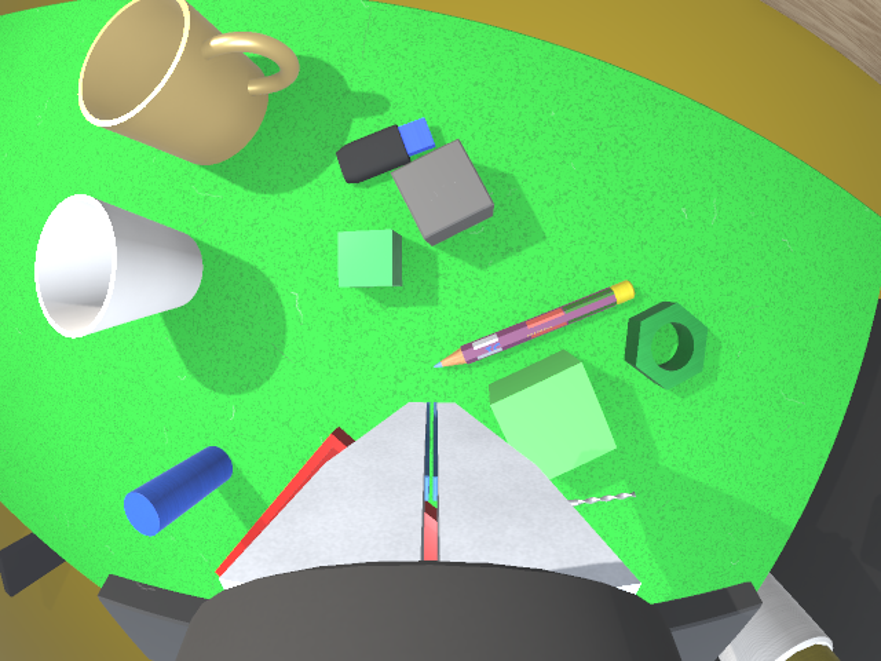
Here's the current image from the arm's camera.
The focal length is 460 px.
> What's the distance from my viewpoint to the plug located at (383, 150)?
22.1cm from the camera.
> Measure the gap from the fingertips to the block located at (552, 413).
It's 8.3cm.
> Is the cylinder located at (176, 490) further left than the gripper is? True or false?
true
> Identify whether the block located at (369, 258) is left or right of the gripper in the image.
For the block located at (369, 258), it's left.
